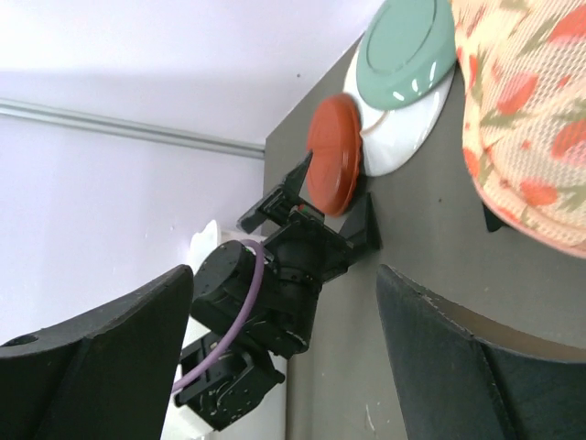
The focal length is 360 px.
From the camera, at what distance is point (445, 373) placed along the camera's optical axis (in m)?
0.084

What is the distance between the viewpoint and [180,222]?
84.9 centimetres

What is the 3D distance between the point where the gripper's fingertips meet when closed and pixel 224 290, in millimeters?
148

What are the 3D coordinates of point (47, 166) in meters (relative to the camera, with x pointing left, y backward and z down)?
(0.523, -0.755, -0.121)

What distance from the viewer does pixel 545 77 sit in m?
0.187

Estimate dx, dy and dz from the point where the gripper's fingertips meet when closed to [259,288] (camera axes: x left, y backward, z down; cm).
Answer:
(2.4, -14.8, 3.4)

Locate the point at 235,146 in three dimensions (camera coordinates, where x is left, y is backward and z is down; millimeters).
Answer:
(143, -900, -192)

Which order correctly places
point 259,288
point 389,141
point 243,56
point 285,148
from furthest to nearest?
point 285,148 → point 243,56 → point 389,141 → point 259,288

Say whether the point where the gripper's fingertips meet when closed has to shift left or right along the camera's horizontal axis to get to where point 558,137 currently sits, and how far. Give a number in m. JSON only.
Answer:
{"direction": "right", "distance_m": 0.141}

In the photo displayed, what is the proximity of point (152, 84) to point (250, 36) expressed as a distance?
0.791 feet

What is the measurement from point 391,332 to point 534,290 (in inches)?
7.18

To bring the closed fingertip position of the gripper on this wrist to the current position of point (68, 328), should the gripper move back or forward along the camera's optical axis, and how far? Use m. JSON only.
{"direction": "back", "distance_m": 0.067}

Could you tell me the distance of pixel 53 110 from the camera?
0.754 m

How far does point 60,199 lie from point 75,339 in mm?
824

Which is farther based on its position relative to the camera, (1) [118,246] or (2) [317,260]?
(1) [118,246]

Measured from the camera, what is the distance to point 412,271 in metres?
0.364

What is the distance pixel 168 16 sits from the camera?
486 millimetres

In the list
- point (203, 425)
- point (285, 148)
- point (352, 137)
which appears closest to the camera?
point (203, 425)

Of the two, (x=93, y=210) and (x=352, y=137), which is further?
(x=93, y=210)

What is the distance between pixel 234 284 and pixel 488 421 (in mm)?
234

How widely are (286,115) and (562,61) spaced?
61.3 cm

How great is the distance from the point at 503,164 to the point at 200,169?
29.76 inches

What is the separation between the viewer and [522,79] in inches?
7.85

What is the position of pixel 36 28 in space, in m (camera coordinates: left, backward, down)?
(0.376, -0.519, -0.284)

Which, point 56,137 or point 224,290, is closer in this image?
point 224,290

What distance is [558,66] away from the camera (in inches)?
7.12

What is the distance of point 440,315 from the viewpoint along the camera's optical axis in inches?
3.56
